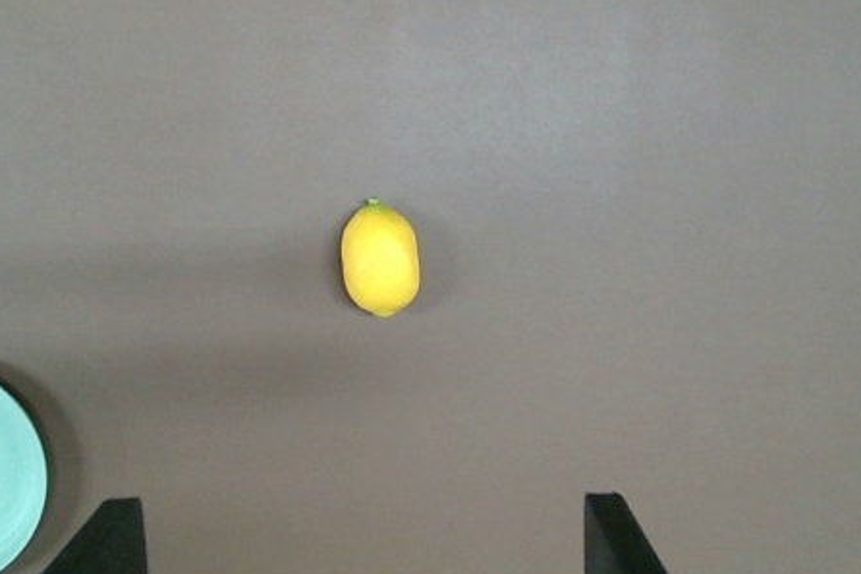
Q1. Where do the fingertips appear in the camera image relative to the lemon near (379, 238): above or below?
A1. below

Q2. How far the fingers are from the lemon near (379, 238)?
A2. 0.404 metres

